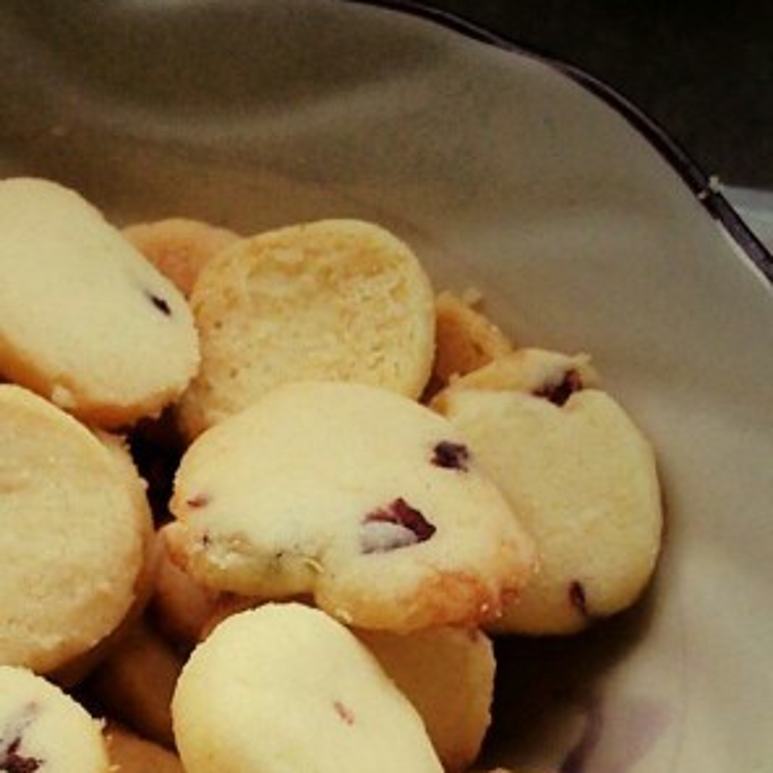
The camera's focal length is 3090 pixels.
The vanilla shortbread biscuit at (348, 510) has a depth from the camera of 41.2 cm.
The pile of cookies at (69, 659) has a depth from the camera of 42.8 cm.
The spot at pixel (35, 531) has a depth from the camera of 42.5 cm.
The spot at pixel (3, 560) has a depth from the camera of 42.5 cm.
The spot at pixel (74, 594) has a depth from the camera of 42.3 cm.
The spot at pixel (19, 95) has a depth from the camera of 47.2 cm.
